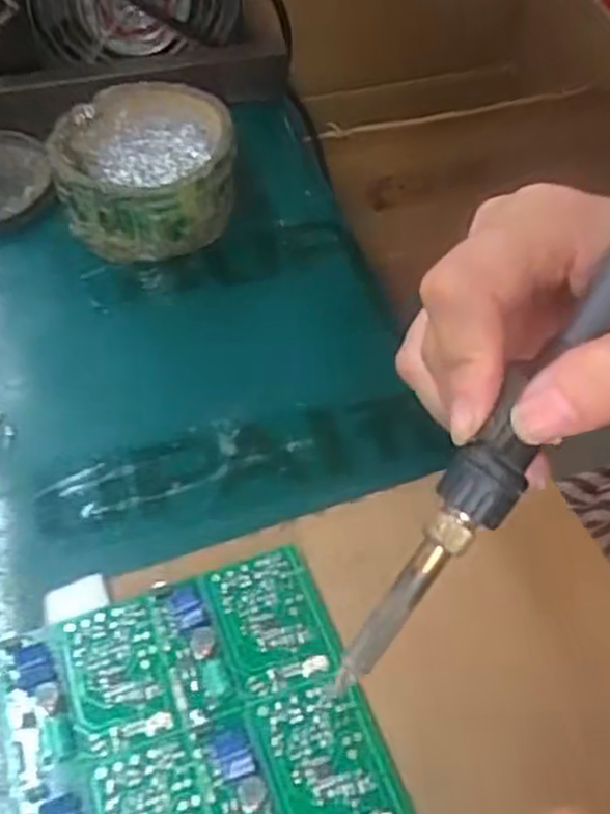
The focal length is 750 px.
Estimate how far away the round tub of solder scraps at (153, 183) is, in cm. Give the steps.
Opposite edges: (46, 151), (237, 151)
Actual span: about 9.6 cm
Span in pixels = 237 - 46 = 191 px
Depth = focal length * actual span / span in pixels = 750 * 9.6 / 191 = 37.7 cm
